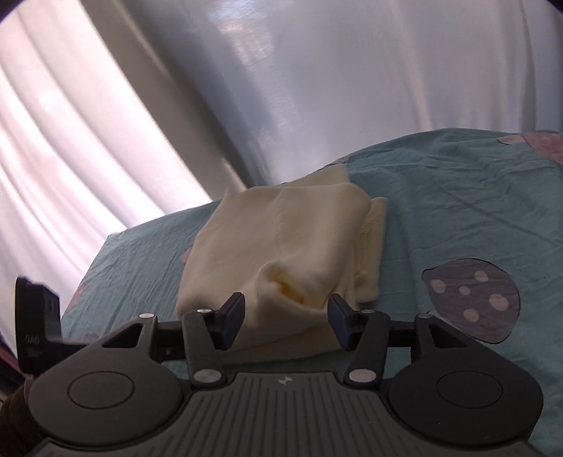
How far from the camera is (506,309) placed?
15.4cm

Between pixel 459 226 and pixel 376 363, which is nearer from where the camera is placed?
pixel 376 363

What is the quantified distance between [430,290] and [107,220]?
877 millimetres

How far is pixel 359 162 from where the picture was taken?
0.416 m

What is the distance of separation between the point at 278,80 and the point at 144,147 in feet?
1.060

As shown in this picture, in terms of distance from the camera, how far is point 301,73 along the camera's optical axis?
38.2cm

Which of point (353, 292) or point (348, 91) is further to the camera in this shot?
point (348, 91)

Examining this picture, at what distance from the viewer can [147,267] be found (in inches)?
18.69

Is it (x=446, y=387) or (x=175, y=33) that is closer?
(x=446, y=387)

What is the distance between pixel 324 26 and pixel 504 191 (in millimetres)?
348

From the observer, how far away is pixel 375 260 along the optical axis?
23.8 centimetres

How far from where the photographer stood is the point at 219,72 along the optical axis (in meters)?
0.387

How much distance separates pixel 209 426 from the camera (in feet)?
0.130

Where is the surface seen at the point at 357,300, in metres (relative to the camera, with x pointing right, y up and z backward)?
(0.063, -0.055, -0.221)

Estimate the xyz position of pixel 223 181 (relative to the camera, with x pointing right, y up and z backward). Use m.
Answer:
(-0.138, 0.123, -0.564)

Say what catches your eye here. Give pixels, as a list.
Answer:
- garment (281, 246)

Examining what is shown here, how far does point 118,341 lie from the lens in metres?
0.068

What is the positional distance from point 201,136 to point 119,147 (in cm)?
21.5
